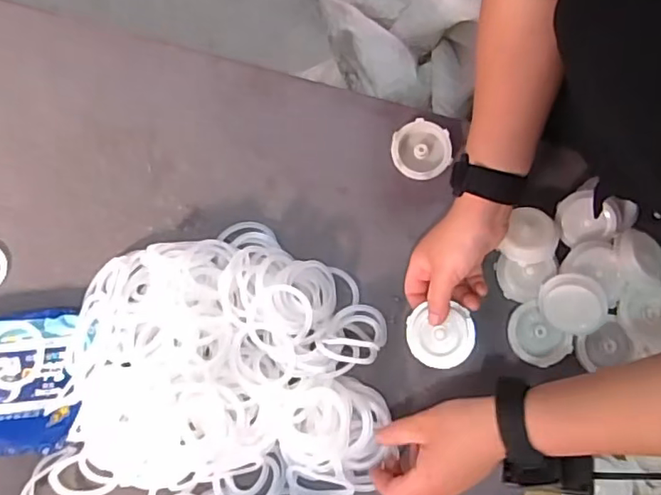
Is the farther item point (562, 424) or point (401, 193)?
point (401, 193)

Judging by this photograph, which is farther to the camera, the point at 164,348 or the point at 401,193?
the point at 401,193

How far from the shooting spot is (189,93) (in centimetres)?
58.5

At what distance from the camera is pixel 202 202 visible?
1.885ft

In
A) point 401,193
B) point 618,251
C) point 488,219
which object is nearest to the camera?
point 488,219

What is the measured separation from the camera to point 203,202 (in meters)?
0.574

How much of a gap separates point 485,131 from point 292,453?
31.7 centimetres

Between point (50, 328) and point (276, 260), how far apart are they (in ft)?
0.713

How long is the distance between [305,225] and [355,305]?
0.097m

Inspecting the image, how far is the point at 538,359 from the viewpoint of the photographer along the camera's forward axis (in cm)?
51.2

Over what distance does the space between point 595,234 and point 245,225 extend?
13.25 inches

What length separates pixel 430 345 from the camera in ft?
1.632

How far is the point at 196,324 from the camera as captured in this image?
50.3 centimetres

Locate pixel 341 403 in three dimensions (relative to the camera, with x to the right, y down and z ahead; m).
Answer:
(0.011, 0.134, 0.494)

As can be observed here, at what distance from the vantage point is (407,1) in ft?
2.843

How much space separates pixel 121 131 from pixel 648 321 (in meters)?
0.542

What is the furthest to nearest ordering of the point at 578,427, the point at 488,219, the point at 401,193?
the point at 401,193, the point at 488,219, the point at 578,427

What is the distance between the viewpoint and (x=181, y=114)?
0.582 m

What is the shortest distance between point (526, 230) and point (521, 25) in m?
0.204

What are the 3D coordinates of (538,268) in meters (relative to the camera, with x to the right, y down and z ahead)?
(0.194, 0.020, 0.511)

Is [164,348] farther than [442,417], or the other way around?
[164,348]

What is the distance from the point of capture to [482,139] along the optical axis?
0.419m

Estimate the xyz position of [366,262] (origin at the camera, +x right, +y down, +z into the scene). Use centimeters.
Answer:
(3.7, 1.5, 55.6)
